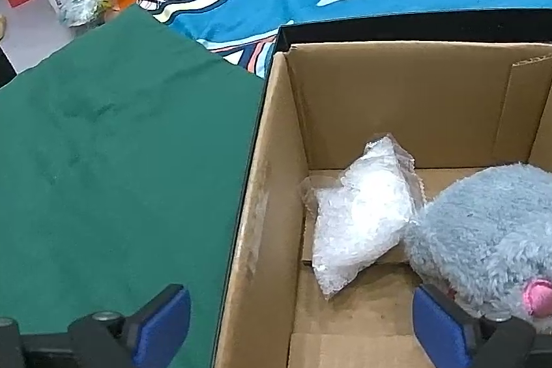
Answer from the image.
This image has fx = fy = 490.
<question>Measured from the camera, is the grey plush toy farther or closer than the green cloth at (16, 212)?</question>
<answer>closer</answer>
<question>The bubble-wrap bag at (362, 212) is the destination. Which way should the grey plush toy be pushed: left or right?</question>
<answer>left</answer>
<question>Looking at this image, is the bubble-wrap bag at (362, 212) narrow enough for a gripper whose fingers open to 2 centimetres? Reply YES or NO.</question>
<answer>NO</answer>
